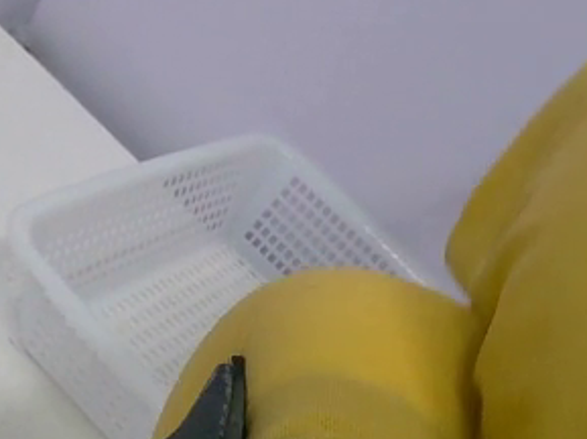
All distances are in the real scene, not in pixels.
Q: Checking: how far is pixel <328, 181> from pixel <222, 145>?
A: 11.4 centimeters.
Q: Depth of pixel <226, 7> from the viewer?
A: 76.2 centimeters.
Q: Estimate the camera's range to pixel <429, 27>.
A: 68.2 centimeters.
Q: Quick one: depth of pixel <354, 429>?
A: 11.6 centimeters.
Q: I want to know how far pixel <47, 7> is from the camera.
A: 85.7 centimeters.
